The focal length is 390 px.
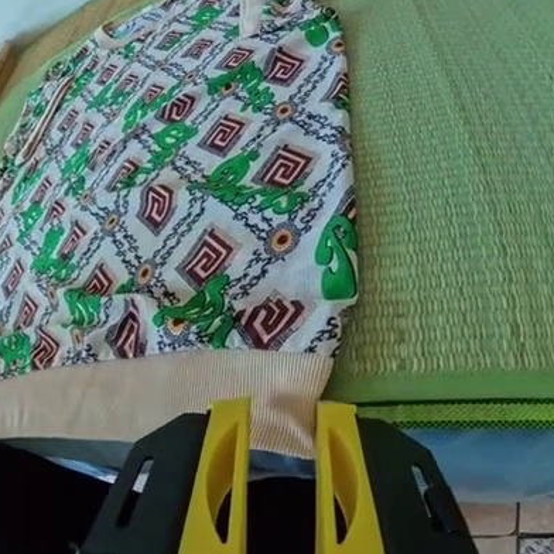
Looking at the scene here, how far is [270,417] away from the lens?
0.243 meters

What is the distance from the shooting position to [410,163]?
1.085ft

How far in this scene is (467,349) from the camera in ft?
0.785

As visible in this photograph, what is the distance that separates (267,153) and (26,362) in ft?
1.117

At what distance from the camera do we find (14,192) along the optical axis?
65.6cm

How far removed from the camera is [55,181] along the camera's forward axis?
23.10 inches

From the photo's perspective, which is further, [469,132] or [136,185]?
[136,185]

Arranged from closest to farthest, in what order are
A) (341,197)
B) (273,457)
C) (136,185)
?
(273,457) < (341,197) < (136,185)

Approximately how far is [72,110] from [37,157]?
109 millimetres

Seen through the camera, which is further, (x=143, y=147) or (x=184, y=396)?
(x=143, y=147)

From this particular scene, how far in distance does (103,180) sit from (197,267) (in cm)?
25.4

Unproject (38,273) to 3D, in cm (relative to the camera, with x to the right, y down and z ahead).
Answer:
(-30.2, -2.3, 46.9)

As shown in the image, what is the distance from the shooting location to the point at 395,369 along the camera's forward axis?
0.250m

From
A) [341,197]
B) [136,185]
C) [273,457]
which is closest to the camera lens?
[273,457]

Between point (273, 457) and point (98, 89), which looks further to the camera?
point (98, 89)

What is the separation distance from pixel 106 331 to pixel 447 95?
15.16 inches

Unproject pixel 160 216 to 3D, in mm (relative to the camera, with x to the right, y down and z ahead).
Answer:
(-119, -66, 413)

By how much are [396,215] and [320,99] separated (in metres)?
0.167

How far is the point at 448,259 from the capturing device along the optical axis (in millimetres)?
276

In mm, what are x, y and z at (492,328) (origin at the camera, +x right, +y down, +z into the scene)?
(141, 26, 240)

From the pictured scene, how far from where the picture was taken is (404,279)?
0.281 m

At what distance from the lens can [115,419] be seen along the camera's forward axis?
30.3cm

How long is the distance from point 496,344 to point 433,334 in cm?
4.3
